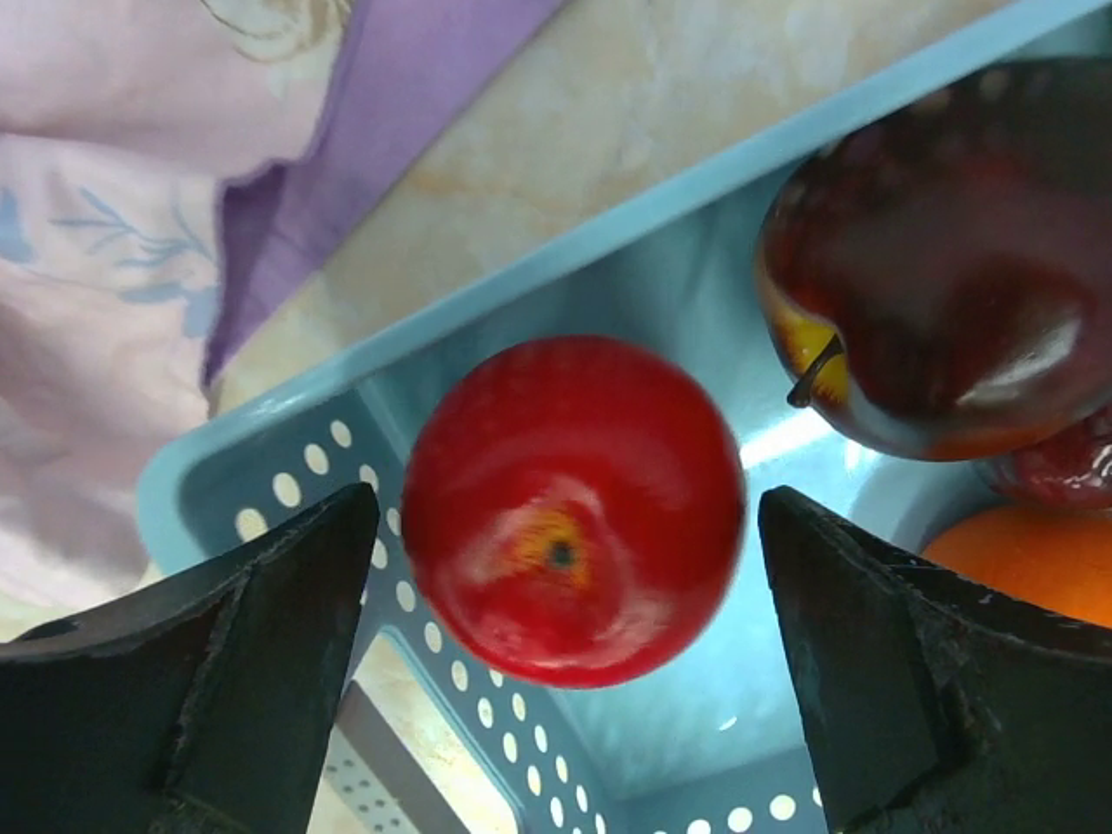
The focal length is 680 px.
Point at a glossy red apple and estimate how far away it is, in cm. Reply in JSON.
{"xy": [574, 496], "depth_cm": 11.9}
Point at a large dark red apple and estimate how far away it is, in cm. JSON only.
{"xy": [935, 252], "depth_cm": 11.4}
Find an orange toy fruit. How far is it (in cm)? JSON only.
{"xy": [1045, 556], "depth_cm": 16.2}
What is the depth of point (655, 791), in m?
0.248
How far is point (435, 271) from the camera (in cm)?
18.6
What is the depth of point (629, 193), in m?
0.176
